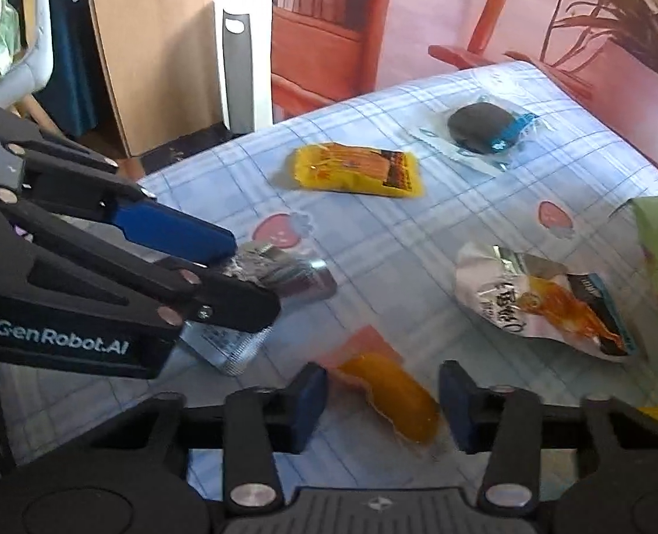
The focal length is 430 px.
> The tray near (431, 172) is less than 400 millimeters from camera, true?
I don't see the tray anywhere in the frame.
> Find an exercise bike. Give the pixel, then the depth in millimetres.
I don't see any exercise bike in this image.
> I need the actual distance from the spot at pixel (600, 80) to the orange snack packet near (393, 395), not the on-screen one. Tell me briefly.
Roughly 377 millimeters.
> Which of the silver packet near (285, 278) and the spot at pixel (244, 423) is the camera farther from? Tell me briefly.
Farther: the silver packet near (285, 278)
